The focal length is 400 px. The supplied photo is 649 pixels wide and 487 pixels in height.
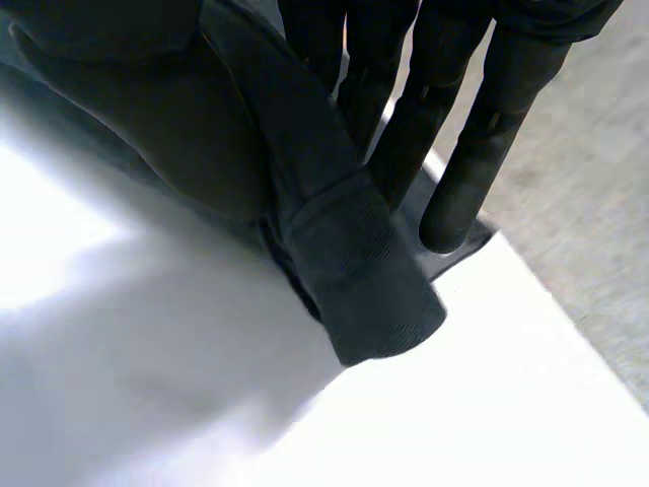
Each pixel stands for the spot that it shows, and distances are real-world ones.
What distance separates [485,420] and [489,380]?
3.6 centimetres

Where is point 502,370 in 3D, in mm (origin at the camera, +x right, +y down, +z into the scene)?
(139, 100, 303)

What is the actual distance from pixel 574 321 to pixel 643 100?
27.4 cm

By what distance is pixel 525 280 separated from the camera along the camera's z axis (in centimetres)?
48.7

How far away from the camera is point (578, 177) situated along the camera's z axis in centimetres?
49.0

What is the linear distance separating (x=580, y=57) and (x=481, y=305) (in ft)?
1.13

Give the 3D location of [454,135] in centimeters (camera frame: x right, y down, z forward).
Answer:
(19.0, -14.9, 56.6)

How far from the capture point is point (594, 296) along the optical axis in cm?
50.0

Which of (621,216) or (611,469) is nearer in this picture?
(611,469)

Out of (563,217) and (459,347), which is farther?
(563,217)

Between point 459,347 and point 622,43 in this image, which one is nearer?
point 459,347

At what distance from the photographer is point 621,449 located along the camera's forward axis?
36.4cm

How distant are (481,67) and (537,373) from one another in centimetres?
39.3

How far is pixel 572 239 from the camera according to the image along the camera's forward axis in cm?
50.4

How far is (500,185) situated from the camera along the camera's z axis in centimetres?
54.2

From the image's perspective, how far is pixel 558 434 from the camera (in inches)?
11.79

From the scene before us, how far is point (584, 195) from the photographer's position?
1.603 feet

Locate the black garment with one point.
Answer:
[360, 285]
